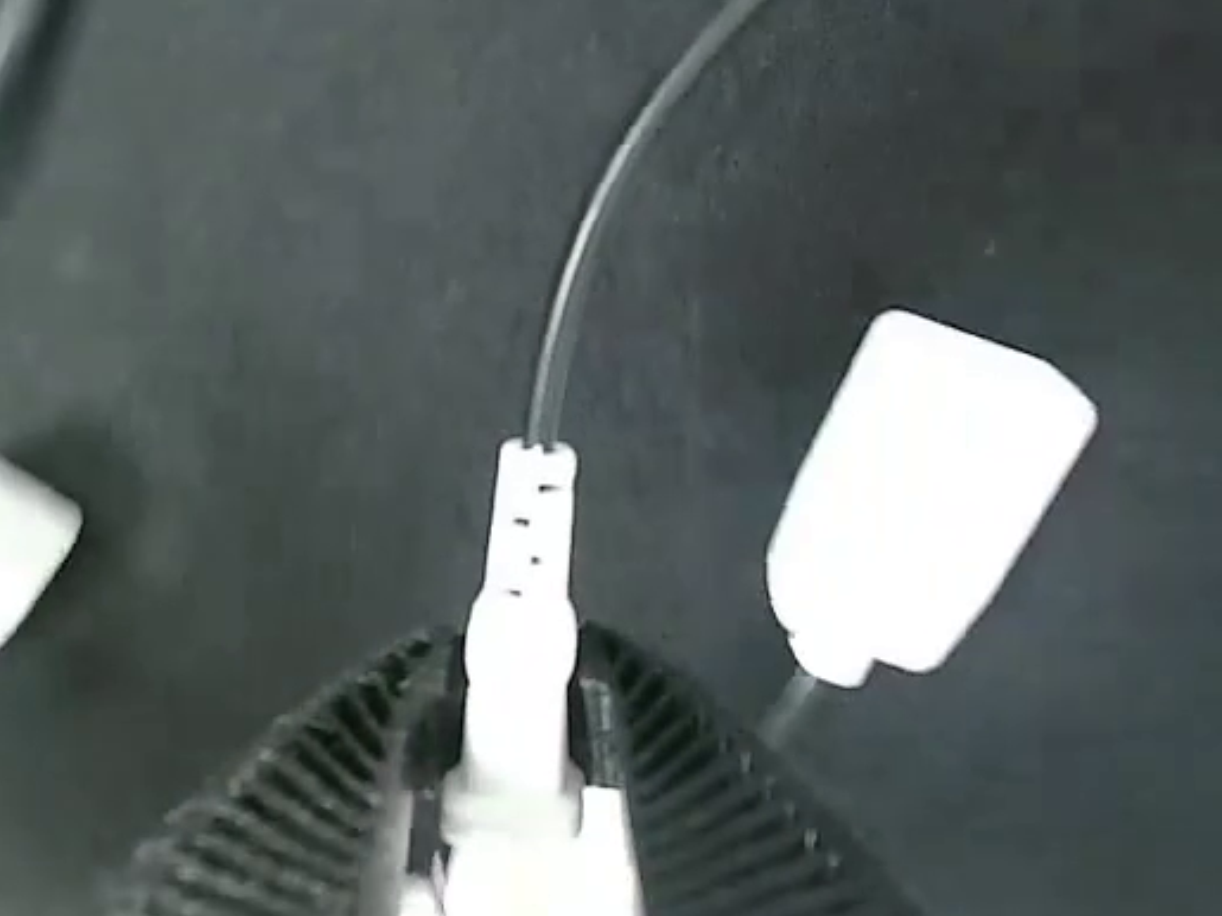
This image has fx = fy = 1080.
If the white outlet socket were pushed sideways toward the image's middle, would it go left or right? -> left
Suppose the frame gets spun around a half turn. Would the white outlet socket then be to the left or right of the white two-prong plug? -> left
